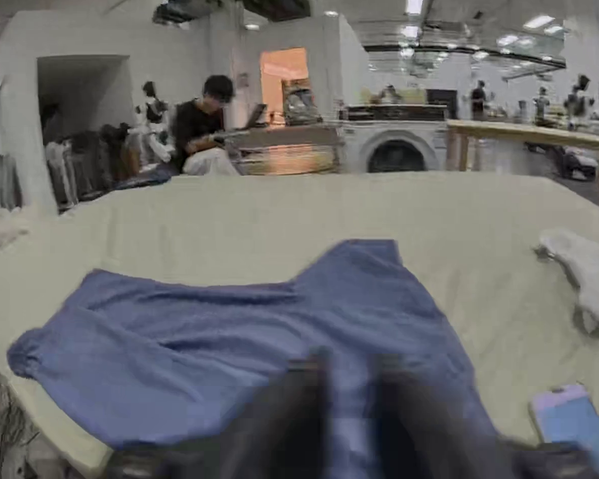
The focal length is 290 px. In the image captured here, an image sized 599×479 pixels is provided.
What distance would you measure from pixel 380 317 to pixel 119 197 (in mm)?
1213

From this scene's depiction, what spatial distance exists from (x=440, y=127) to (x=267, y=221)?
120.7 cm

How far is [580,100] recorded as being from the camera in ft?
7.455

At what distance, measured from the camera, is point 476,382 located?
23.9 centimetres

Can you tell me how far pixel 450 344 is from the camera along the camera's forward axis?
0.288m

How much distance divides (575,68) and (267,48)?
23.138 feet

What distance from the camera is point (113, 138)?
4110mm

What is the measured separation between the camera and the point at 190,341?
14.22 inches

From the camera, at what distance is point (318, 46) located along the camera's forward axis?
5462 mm

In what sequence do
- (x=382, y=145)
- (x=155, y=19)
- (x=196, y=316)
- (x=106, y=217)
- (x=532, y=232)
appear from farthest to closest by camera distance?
(x=155, y=19) → (x=382, y=145) → (x=106, y=217) → (x=532, y=232) → (x=196, y=316)

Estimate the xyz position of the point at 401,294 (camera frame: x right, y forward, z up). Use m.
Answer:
(0.144, 0.386, -0.080)

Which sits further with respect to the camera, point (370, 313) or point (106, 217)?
point (106, 217)

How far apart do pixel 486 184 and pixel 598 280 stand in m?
0.656

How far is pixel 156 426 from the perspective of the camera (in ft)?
0.795

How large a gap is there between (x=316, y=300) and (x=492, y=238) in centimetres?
38.3

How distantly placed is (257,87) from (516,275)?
23.023 ft

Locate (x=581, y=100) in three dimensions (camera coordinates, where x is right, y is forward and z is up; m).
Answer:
(3.727, 2.241, 1.881)

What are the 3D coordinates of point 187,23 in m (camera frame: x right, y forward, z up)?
(-2.803, 5.119, 4.818)

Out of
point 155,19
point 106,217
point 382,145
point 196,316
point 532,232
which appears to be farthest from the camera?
point 155,19

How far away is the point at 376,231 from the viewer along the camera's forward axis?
598mm

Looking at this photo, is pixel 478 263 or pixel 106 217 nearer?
pixel 478 263

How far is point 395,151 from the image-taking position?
1.529 meters

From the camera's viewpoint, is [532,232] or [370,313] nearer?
[370,313]
